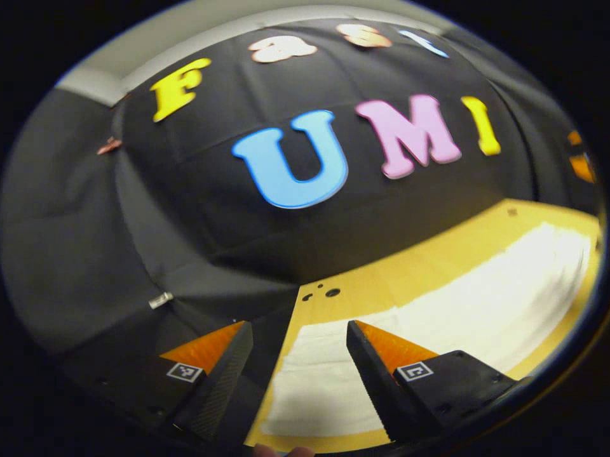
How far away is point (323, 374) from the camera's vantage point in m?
0.304

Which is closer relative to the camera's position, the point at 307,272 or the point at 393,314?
the point at 393,314

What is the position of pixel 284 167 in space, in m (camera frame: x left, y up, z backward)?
(0.068, 0.230, -0.648)

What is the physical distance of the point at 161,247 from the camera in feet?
2.201

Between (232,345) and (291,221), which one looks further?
(291,221)

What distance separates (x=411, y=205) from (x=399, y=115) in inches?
14.88

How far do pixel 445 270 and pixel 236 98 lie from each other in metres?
0.997

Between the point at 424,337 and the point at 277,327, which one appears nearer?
the point at 424,337

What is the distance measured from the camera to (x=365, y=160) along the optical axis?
2.063ft

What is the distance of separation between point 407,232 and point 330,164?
403mm

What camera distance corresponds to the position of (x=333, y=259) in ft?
2.471

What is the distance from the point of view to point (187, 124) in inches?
24.43

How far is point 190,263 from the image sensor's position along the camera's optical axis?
0.721 meters

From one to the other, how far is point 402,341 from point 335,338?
1.279 feet

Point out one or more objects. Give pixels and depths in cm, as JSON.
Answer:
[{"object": "bench", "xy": [399, 273], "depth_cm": 63.3}]

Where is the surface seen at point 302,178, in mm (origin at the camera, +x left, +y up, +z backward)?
(7, 188, -656)

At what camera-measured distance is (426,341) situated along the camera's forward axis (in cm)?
28.7

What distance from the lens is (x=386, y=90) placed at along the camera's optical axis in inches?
21.47
